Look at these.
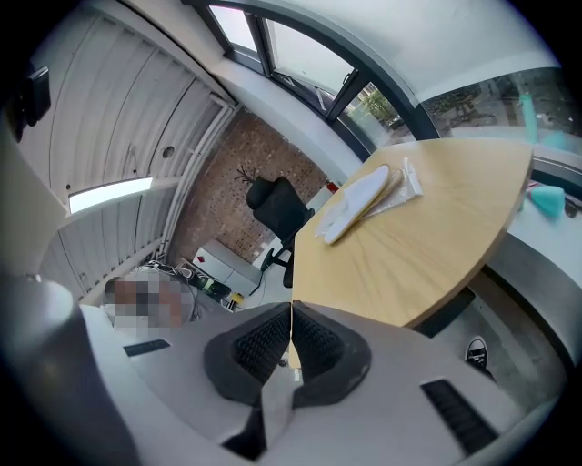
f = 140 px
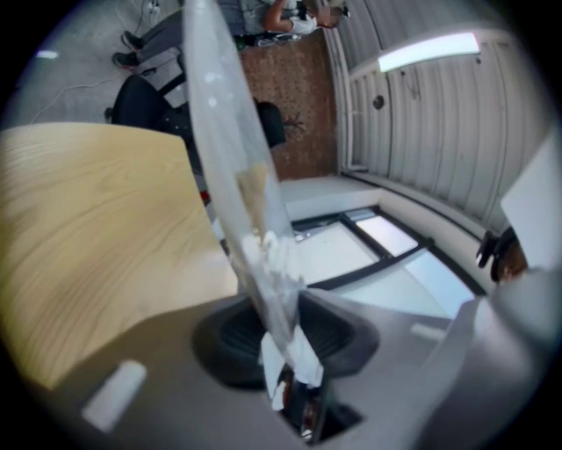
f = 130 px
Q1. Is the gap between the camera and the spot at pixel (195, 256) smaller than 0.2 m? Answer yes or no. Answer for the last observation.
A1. no

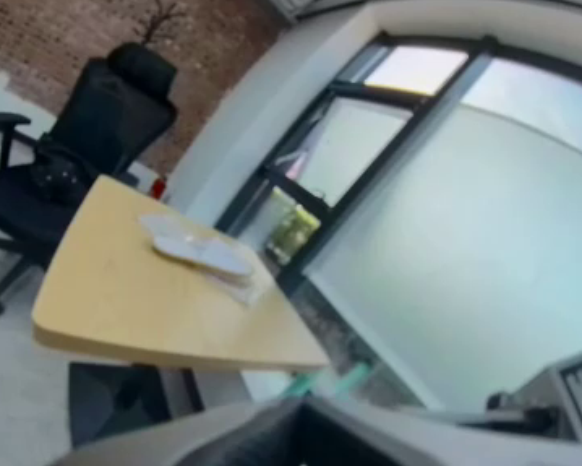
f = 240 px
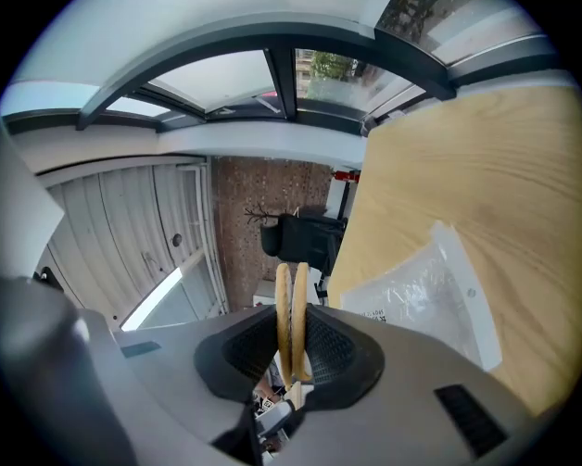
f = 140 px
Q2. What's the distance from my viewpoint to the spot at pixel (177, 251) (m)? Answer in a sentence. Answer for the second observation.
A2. The camera's distance to the spot at pixel (177, 251) comes out to 0.24 m.

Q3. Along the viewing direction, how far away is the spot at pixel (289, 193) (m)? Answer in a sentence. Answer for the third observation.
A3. The spot at pixel (289, 193) appears at a camera distance of 1.60 m.

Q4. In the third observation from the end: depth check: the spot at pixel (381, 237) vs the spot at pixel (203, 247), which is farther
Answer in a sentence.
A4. Of the spot at pixel (381, 237) and the spot at pixel (203, 247), the one farther from the camera is the spot at pixel (381, 237).

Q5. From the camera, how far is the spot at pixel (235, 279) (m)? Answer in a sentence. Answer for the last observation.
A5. Seen from the camera, the spot at pixel (235, 279) lies at a depth of 3.34 m.

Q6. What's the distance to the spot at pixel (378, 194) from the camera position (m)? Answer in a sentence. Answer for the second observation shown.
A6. Relative to the camera, the spot at pixel (378, 194) sits at a depth of 1.69 m.

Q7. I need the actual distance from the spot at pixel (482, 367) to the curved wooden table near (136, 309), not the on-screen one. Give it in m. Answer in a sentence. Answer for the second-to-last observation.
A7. The curved wooden table near (136, 309) lies at a distance from the spot at pixel (482, 367) of about 1.06 m.

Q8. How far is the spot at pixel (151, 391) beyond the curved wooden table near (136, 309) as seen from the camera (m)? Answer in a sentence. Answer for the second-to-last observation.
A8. The offset in depth of the spot at pixel (151, 391) relative to the curved wooden table near (136, 309) is 0.49 m.

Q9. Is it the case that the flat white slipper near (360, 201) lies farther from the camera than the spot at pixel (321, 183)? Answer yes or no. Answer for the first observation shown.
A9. no

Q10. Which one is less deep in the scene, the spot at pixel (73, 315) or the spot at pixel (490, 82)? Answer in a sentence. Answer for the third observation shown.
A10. In the depth comparison of the spot at pixel (73, 315) and the spot at pixel (490, 82), the closer one is the spot at pixel (73, 315).

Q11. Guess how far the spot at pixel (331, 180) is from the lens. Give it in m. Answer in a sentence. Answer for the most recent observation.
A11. The estimated depth of the spot at pixel (331, 180) from the camera is 2.31 m.

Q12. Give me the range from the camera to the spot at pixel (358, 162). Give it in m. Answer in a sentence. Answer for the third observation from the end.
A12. The spot at pixel (358, 162) is at a depth of 2.29 m.

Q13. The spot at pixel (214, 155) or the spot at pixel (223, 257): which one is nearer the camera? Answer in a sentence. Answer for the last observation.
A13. The nearer to the camera, of the spot at pixel (214, 155) and the spot at pixel (223, 257), is the spot at pixel (214, 155).

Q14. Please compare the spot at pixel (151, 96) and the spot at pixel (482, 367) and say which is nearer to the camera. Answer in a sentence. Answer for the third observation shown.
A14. Of the spot at pixel (151, 96) and the spot at pixel (482, 367), the lower depth value goes to the spot at pixel (482, 367).

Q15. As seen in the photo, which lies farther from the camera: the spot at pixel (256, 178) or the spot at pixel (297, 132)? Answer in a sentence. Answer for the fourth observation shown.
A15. Checking the spot at pixel (256, 178) against the spot at pixel (297, 132), the farther from the camera turns out to be the spot at pixel (256, 178).

